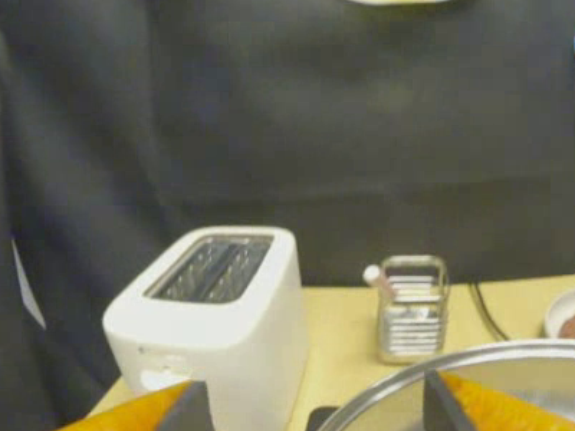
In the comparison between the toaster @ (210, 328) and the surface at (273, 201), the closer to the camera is the toaster @ (210, 328).
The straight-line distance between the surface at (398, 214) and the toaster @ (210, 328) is 40.8 cm.
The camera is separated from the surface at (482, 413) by 11.4 cm.
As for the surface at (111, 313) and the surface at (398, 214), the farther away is the surface at (398, 214).
